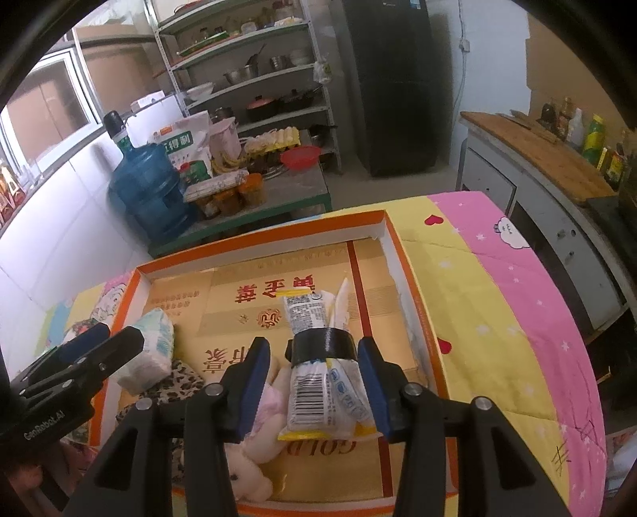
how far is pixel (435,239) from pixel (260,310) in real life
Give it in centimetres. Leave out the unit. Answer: 18.0
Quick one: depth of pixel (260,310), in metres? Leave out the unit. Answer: 0.206
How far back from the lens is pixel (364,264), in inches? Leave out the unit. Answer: 8.5
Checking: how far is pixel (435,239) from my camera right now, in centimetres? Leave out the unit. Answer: 22.1
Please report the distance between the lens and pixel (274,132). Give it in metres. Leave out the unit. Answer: 1.196
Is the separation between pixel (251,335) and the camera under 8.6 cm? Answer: no
